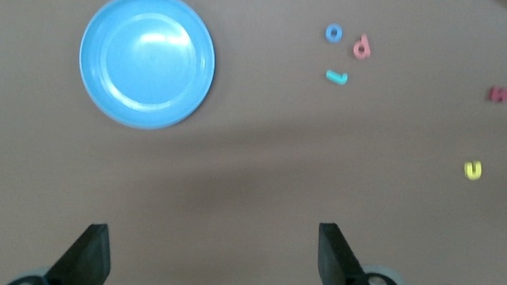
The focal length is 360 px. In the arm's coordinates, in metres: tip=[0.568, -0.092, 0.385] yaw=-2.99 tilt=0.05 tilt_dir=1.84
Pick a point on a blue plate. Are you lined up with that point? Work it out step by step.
Blue plate: at (146, 49)
Going straight down, the gripper lands at: (229, 102)
Error right in the picture ≈ -0.125 m
Error up in the picture ≈ 0.085 m
Picture right, in the arm's axes = (cos(yaw), sin(yaw)) = (cos(-2.99), sin(-2.99)) = (-0.989, -0.151)
Picture up, in the arm's axes = (-sin(yaw), cos(yaw)) = (0.151, -0.989)
Move = error right × picture right + error up × picture up = -0.125 × (-0.989, -0.151) + 0.085 × (0.151, -0.989) = (0.136, -0.065) m
Target = tip + move = (0.568, -0.092) + (0.136, -0.065) = (0.704, -0.157) m
Length of the move = √(0.136² + (-0.065)²) = 0.151 m
Lined up (within 0.02 m)? 0.151 ≥ 0.02, so no
